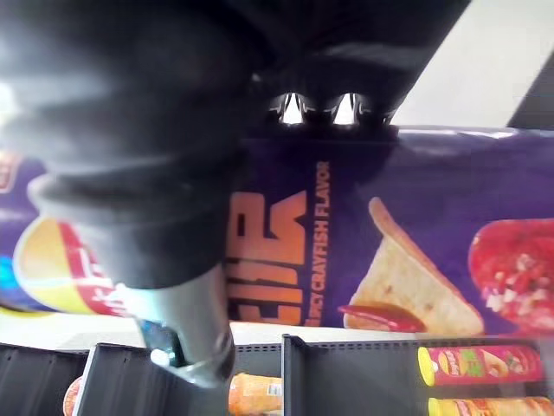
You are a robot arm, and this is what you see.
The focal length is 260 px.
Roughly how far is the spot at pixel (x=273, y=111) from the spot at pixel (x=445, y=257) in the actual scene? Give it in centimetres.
7.5 cm.

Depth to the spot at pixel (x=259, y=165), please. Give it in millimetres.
81 mm.

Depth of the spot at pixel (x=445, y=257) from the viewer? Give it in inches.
3.1 in.

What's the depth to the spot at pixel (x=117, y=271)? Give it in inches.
2.4 in.

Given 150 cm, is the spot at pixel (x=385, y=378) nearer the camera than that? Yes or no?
Yes.

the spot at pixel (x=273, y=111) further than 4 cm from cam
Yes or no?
Yes.

